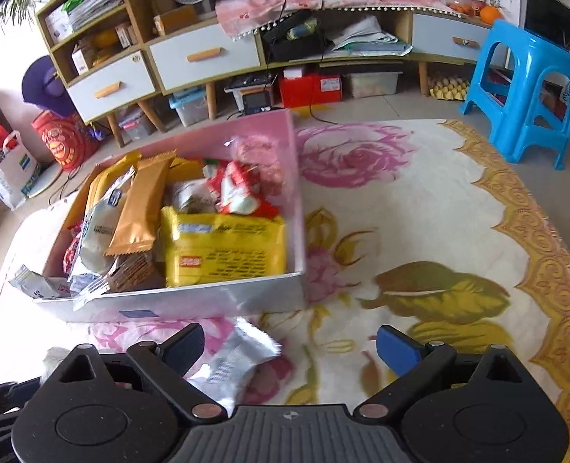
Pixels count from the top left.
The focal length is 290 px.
the surface at [384, 24] depth: 85.0 centimetres
nearer to lens (the surface at [57, 163] / the surface at [495, 300]): the surface at [495, 300]
nearest to cam (the surface at [519, 327]|the surface at [307, 21]): the surface at [519, 327]
the surface at [473, 211] behind the surface at [368, 350] (depth): 5.6 centimetres
line length the surface at [384, 24] to the surface at [495, 300]: 112.7 centimetres
